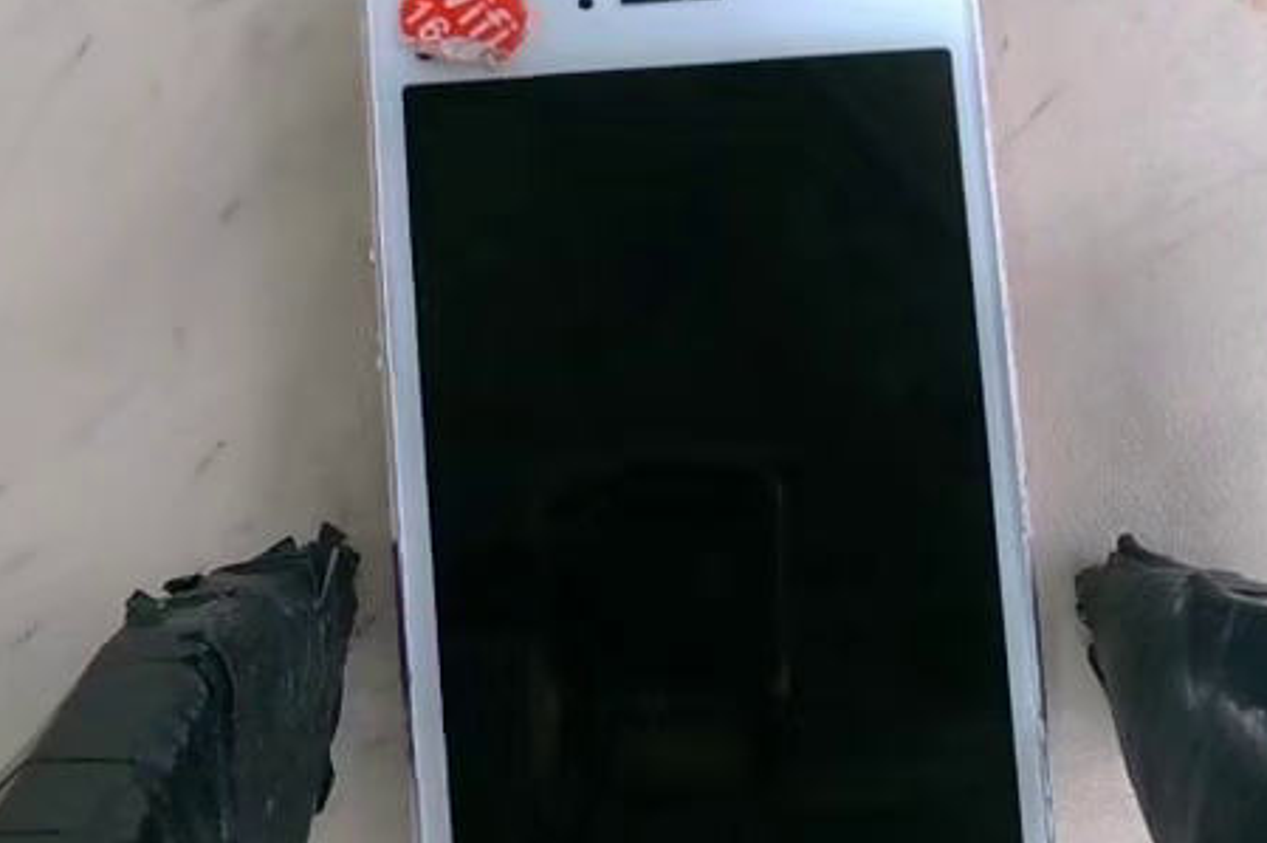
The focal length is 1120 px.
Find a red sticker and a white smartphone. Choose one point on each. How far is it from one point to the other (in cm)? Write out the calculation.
Red sticker: at (464, 7), depth ~ 10.0 cm
White smartphone: at (582, 153), depth ~ 9.8 cm
Difference in the image plane ~ 1.8 cm
Depth difference = 10.0 - 9.8 = 0.2 cm
Distance = sqrt(difference in the image plane**2 + depth difference**2) = sqrt(1.8**2 + 0.2**2) = 1.8 cm
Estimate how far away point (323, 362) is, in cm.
10.9
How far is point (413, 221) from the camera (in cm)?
9.7
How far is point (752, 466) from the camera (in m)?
0.093
